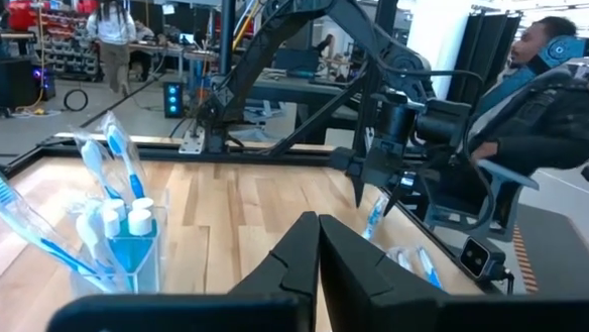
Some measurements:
camera to pixel (286, 223) distance pls
Roughly is fine. Answer in a sentence. The camera is 50 centimeters from pixel (286, 223).
Estimate the camera's range to pixel (449, 314). Roughly is fine. Answer in a sentence. Its depth is about 4 centimeters.
Of pixel (146, 230) and pixel (392, 171), which sits deeper in the scene? Answer in a sentence. I'd go with pixel (392, 171).
what depth is pixel (343, 309) at
Roughly is fine. Tell me briefly. Roughly 8 centimeters from the viewpoint.
Distance of pixel (496, 260) from the lens? Roughly is fine. Tell me briefly. About 43 centimeters.
Between pixel (449, 314) and pixel (496, 260), what's the distance? Roughly is fine. Answer in a sentence. I'd say 48 centimeters.
Pixel (137, 227) is how far from the camera? Roughly is fine. Tell me briefly. Around 35 centimeters.
